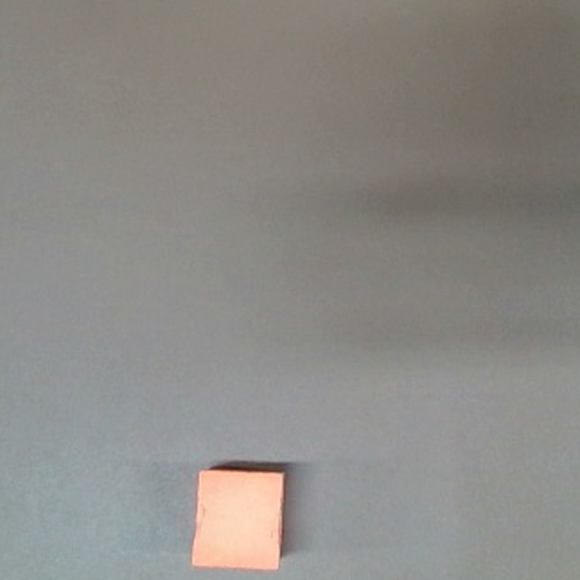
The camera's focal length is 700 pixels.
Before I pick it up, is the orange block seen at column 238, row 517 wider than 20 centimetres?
No.
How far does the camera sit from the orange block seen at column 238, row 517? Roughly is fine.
51 centimetres.
